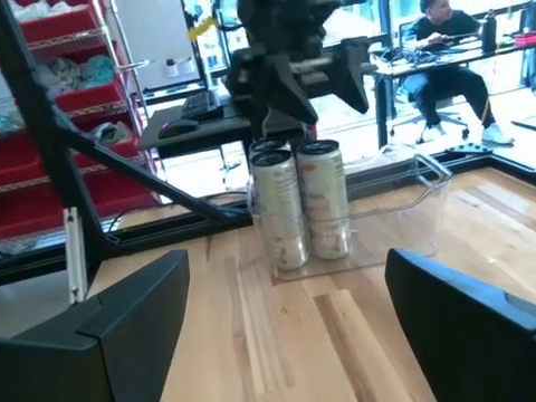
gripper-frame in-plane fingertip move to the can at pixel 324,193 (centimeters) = right: 7.0 and down: 9.1
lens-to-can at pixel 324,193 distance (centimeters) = 44.3
